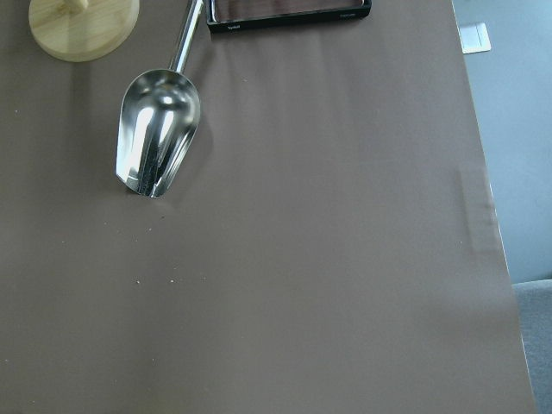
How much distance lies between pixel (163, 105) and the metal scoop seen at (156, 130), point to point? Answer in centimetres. I get 3.1 cm.
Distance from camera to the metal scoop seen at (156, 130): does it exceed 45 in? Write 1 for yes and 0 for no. 0
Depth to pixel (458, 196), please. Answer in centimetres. Pixel (458, 196) sits about 46.1 cm away.
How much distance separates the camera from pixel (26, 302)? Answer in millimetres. 464 mm or so.
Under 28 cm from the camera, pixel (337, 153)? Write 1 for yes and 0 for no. 0
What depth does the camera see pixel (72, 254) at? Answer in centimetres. Around 47.3 cm.
